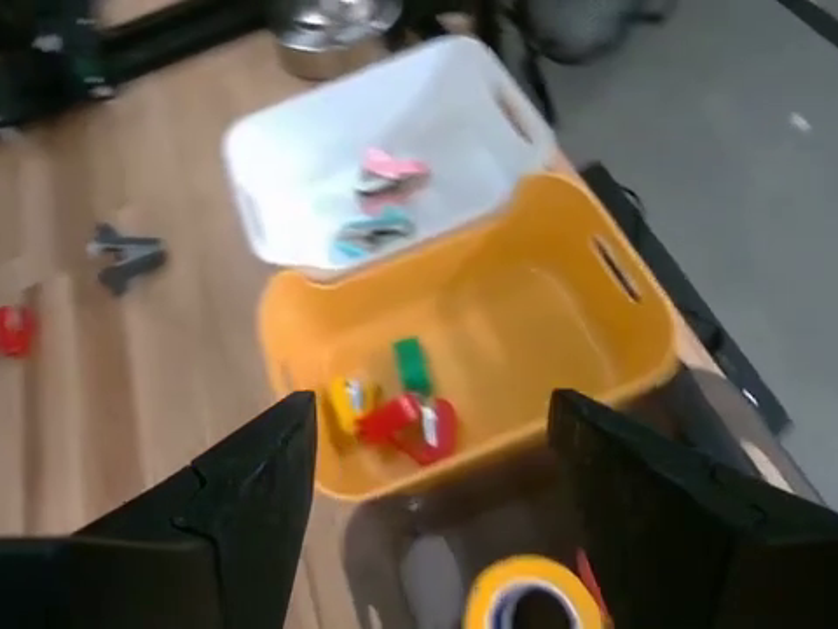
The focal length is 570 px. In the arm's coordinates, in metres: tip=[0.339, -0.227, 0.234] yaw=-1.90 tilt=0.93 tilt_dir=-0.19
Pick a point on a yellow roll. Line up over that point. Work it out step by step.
Yellow roll: pixel (535, 601)
Where the gripper would land: (486, 575)
Gap right in the picture: about 0.023 m
Gap up in the picture: about -0.018 m
Picture right, in the arm's axes = (cos(yaw), sin(yaw)) = (cos(-1.90), sin(-1.90)) = (-0.323, -0.946)
Picture up, in the arm's axes = (-sin(yaw), cos(yaw)) = (0.946, -0.323)
Move = gap right * picture right + gap up * picture up = 0.023 * (-0.323, -0.946) + (-0.018) * (0.946, -0.323) = (-0.024, -0.016) m
Goal = tip + move = (0.339, -0.227) + (-0.024, -0.016) = (0.315, -0.243) m
Distance to move = sqrt((-0.024)^2 + (-0.016)^2) = 0.029 m
Lined up to begin with (within 0.02 m)? 0.029 >= 0.02, so no
